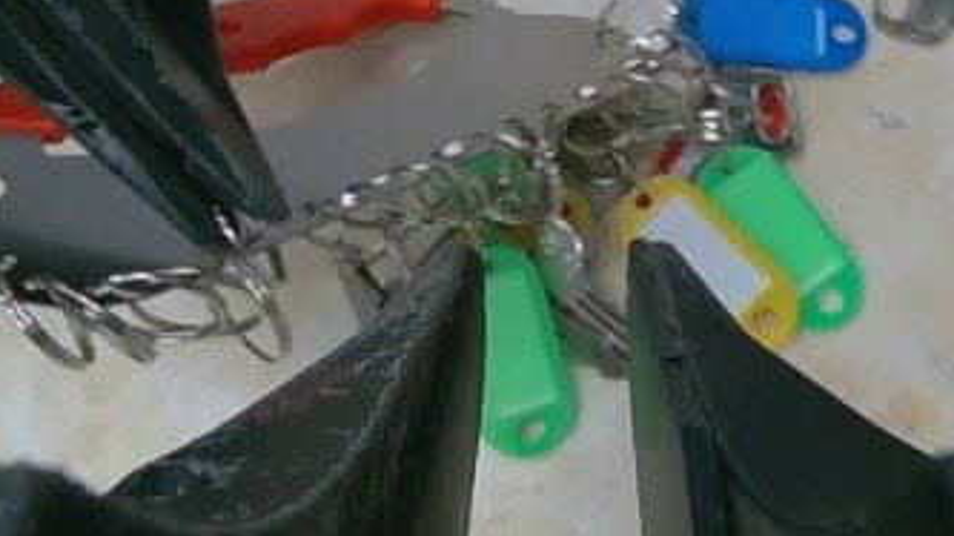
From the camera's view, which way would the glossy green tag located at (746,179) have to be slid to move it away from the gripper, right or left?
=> Right.
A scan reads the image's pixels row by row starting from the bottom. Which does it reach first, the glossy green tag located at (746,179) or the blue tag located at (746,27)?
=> The glossy green tag.
